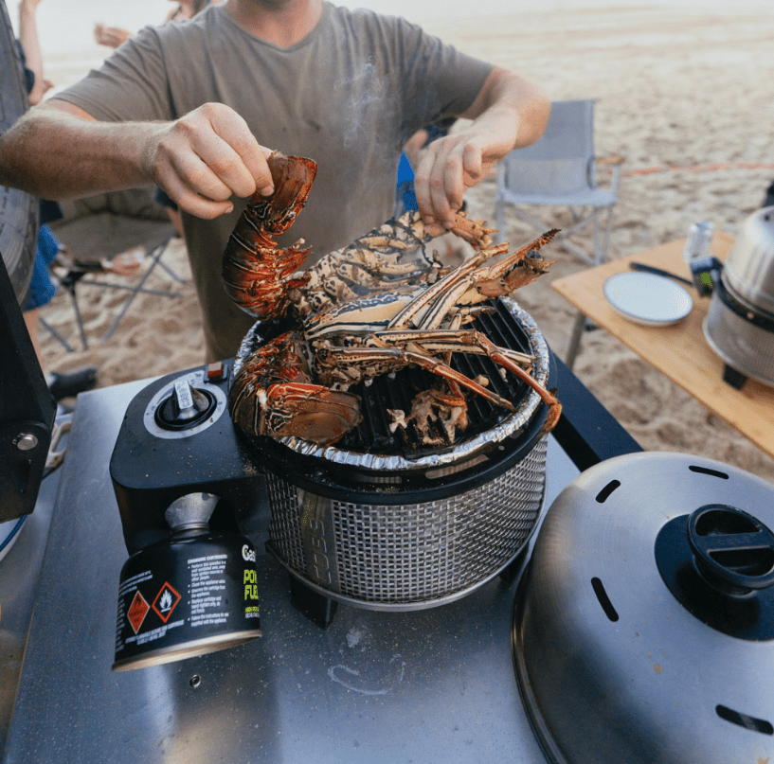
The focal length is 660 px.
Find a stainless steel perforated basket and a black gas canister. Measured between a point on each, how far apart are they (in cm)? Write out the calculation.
Stainless steel perforated basket: at (414, 493), depth: about 53.9 cm
Black gas canister: at (187, 591), depth: about 50.6 cm
Difference across the image: about 18.8 cm
Depth difference = 53.9 - 50.6 = 3.3 cm
Distance = sqrt(difference across the image^2 + depth difference^2) = sqrt(18.8^2 + 3.3^2) = 19.1 cm
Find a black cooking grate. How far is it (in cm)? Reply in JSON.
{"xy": [425, 381], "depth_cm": 67.6}
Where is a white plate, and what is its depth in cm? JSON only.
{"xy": [648, 298], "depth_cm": 138.5}
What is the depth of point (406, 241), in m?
0.792
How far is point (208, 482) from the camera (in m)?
0.573
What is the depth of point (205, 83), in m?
0.969
